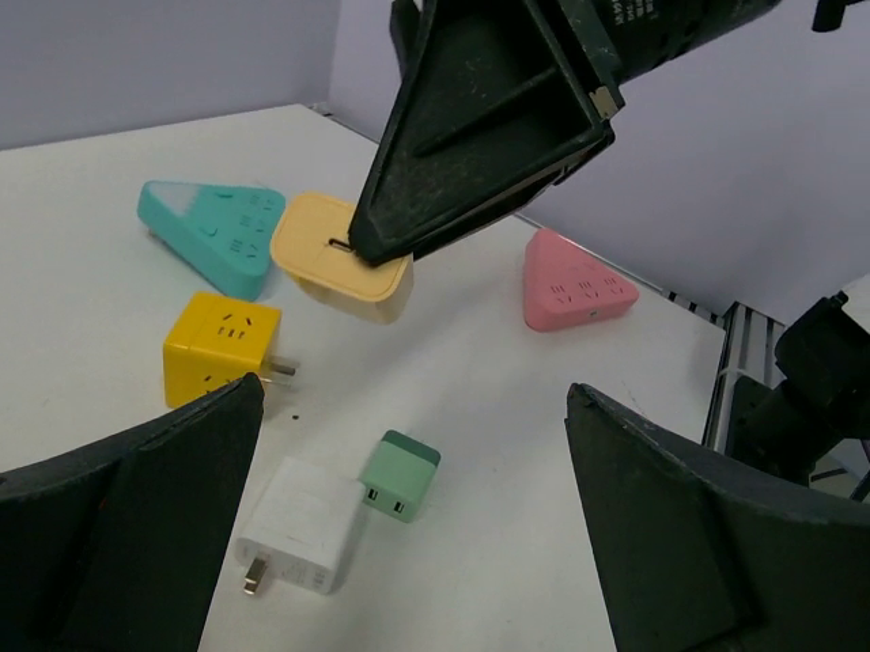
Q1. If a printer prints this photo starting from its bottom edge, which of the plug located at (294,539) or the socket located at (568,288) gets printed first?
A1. The plug.

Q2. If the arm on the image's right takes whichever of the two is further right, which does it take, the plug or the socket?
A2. The socket.

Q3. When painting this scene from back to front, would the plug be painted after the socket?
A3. Yes.

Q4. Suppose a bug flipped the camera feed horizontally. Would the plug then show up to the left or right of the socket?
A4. Right.

